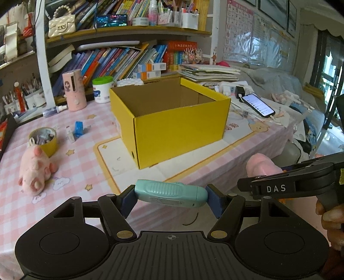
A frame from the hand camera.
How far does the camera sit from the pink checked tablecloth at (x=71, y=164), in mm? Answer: About 324 mm.
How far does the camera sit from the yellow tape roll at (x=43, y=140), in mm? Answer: About 325 mm.
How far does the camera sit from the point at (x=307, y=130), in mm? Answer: About 1151 mm.
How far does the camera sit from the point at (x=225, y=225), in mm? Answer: About 66 mm.
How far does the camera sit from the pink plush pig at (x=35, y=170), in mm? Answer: About 233 mm.
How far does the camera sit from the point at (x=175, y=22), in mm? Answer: About 646 mm.
